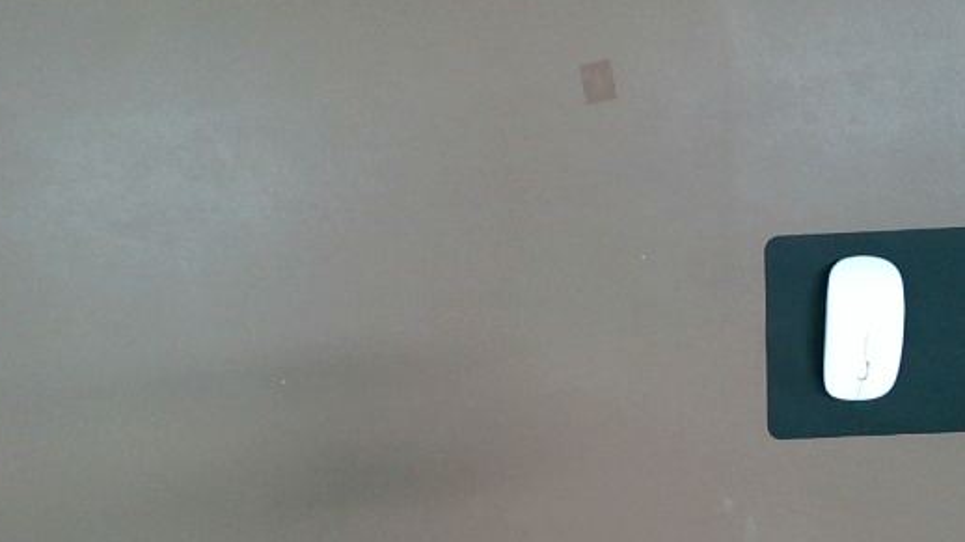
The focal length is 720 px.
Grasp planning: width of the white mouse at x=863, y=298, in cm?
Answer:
5.8
